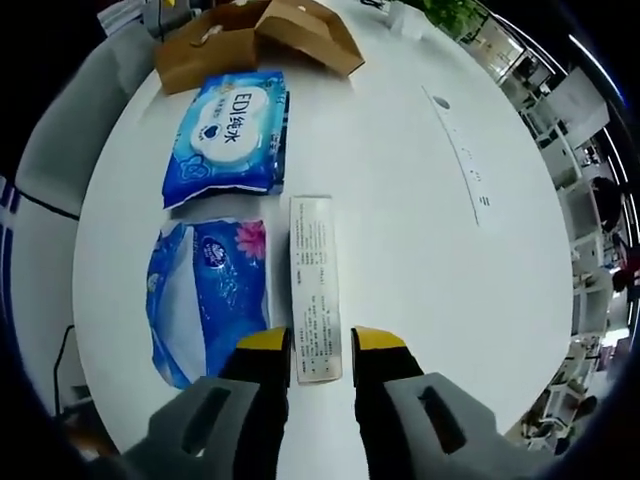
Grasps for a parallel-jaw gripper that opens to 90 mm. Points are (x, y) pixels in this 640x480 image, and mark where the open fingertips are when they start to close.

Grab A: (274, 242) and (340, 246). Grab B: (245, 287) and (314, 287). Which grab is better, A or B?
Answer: A

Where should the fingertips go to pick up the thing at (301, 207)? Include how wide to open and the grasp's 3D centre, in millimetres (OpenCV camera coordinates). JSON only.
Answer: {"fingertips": [[275, 293], [345, 290]], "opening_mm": 50, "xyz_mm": [-7, 40, 146]}

